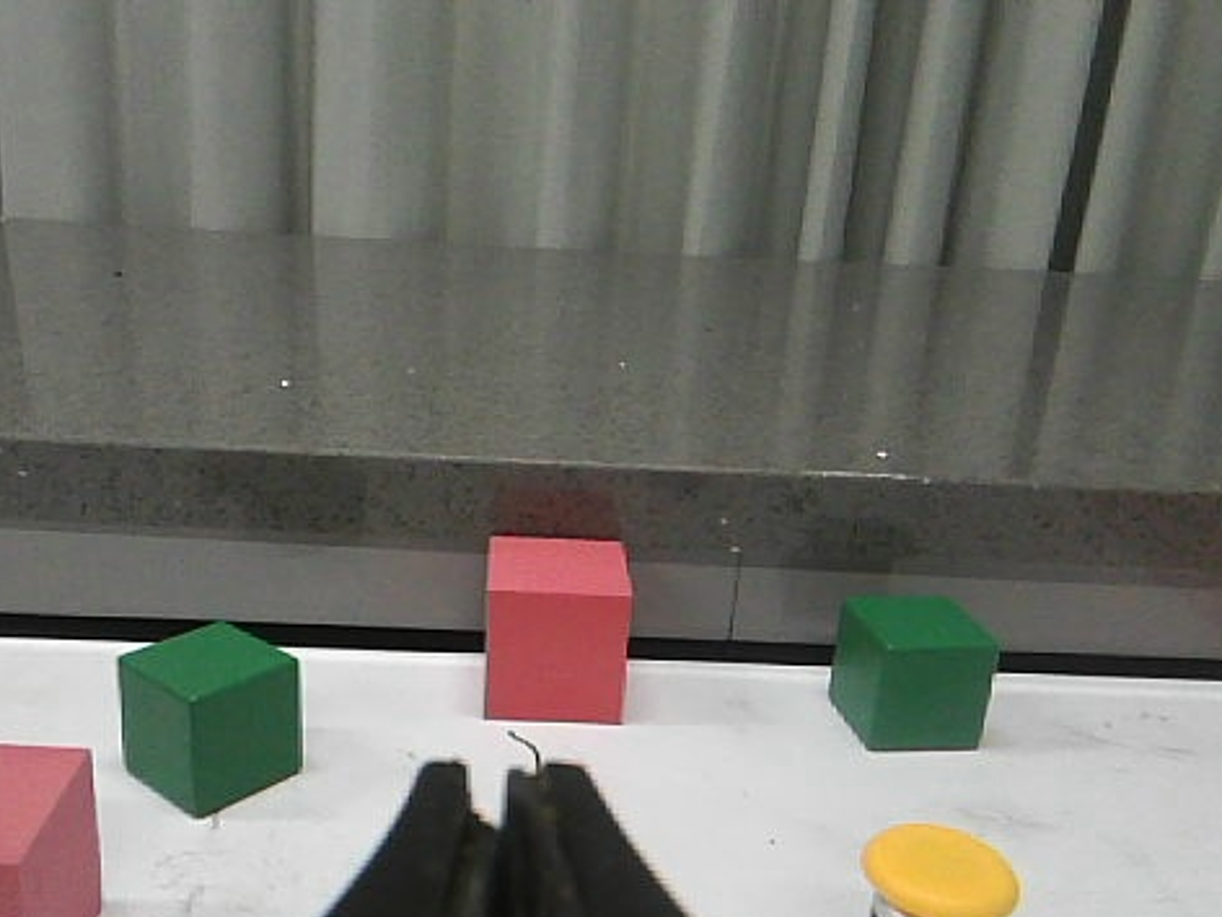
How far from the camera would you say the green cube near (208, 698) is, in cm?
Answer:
44.6 cm
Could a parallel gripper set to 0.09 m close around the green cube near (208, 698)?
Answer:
yes
